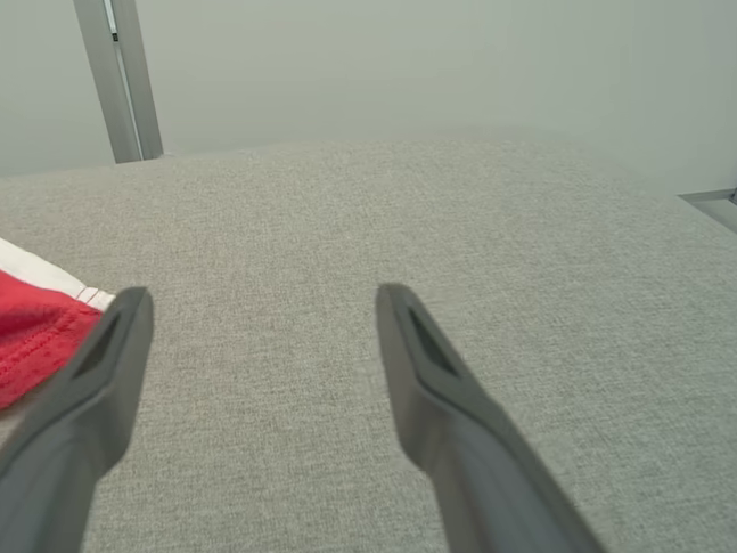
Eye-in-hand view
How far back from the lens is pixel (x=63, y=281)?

250 millimetres.

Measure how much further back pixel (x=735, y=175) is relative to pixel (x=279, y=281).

766 millimetres.

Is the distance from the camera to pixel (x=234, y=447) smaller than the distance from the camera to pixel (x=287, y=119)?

Yes.

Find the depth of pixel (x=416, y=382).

87 millimetres.

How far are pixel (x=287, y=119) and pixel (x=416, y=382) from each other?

772 millimetres.

